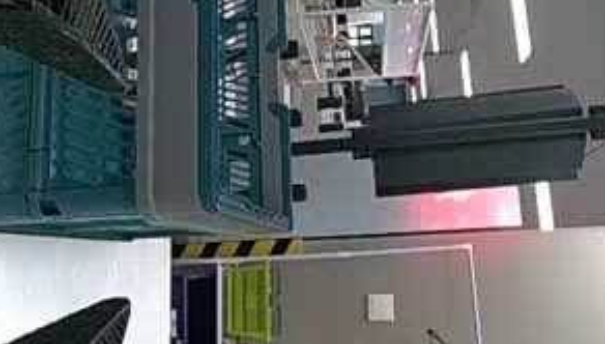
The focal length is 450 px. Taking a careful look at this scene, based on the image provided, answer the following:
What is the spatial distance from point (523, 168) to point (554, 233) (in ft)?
2.453

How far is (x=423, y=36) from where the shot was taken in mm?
1994

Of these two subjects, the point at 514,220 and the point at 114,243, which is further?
the point at 514,220

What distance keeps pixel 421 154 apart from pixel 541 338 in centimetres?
116.2

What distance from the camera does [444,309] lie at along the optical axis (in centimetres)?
210.6

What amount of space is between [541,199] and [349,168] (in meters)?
1.920

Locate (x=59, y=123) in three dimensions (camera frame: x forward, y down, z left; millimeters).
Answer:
(327, -35, 177)

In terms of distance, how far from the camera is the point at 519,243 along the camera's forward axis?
2.117 metres

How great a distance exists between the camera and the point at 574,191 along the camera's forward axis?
3081 millimetres

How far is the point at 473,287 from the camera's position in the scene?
196.0 cm

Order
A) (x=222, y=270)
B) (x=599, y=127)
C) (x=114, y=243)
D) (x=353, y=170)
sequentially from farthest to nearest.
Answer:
(x=353, y=170), (x=222, y=270), (x=599, y=127), (x=114, y=243)

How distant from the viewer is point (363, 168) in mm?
2388

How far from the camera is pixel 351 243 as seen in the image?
2271mm

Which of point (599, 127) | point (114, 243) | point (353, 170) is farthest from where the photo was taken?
point (353, 170)

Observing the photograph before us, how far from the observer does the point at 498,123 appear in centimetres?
149.5

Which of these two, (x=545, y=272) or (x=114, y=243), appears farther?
(x=545, y=272)

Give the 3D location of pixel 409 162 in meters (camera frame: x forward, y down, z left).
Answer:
(1.586, -0.032, -0.375)

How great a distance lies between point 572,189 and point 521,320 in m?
1.498

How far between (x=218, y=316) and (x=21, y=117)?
171.6cm

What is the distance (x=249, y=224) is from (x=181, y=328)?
158.8 centimetres

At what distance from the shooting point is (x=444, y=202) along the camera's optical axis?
226.5 centimetres

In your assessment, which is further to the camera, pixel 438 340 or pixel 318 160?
pixel 318 160

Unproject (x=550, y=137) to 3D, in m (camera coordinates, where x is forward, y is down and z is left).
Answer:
(1.501, -0.114, -0.827)
